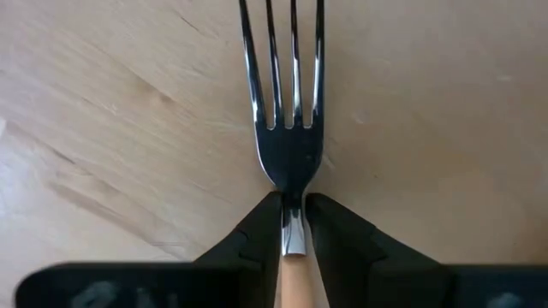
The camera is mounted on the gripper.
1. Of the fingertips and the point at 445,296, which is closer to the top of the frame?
The fingertips.
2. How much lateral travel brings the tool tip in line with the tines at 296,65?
0.3 centimeters to the left.
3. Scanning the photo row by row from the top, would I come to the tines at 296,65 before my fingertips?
Yes.
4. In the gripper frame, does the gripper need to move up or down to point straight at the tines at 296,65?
Up.
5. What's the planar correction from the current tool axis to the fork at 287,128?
0.6 centimeters to the left, 3.0 centimeters up.
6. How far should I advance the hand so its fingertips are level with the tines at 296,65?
0.5 centimeters.
